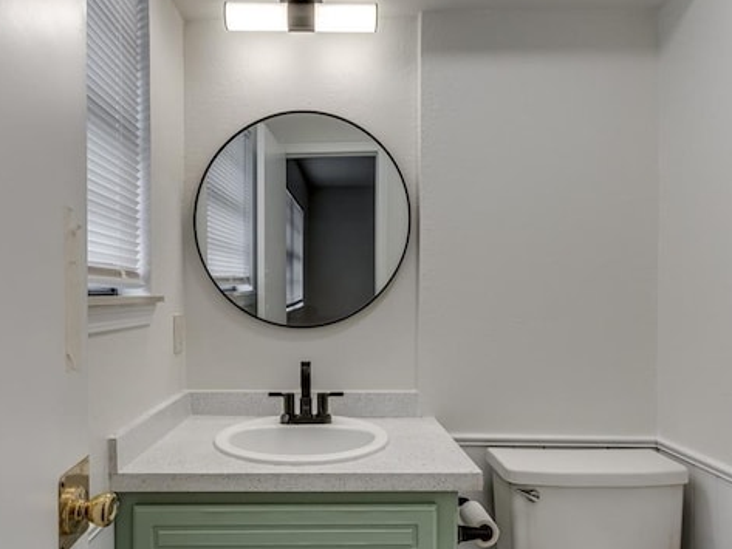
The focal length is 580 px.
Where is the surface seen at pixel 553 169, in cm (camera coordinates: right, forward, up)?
(60, 189, 34)

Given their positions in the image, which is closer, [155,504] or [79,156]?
[79,156]

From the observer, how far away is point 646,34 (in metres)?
1.90

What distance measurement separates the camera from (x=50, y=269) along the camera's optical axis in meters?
0.65

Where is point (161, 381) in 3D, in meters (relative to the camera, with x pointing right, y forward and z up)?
(-0.58, 1.65, -0.31)

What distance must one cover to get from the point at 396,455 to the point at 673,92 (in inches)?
54.0

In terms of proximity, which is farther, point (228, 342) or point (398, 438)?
point (228, 342)

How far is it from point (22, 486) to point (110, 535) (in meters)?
0.85

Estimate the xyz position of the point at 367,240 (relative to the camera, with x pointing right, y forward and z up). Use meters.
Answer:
(0.01, 1.95, 0.11)

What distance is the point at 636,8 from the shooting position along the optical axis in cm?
189

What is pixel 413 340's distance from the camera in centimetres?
192

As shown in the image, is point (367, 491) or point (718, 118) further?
point (718, 118)

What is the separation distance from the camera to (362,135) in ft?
6.38

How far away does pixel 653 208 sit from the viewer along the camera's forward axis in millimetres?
1872

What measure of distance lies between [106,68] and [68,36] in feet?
2.38

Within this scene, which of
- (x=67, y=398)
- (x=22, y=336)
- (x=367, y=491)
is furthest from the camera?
(x=367, y=491)

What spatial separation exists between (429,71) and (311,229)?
2.08ft

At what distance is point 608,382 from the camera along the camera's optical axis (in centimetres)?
185

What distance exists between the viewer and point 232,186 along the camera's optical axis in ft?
6.43

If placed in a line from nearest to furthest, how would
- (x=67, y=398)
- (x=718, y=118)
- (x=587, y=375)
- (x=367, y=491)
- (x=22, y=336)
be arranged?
(x=22, y=336), (x=67, y=398), (x=367, y=491), (x=718, y=118), (x=587, y=375)

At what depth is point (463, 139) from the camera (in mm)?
1896

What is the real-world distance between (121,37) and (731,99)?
1553mm

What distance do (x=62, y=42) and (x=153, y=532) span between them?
108cm
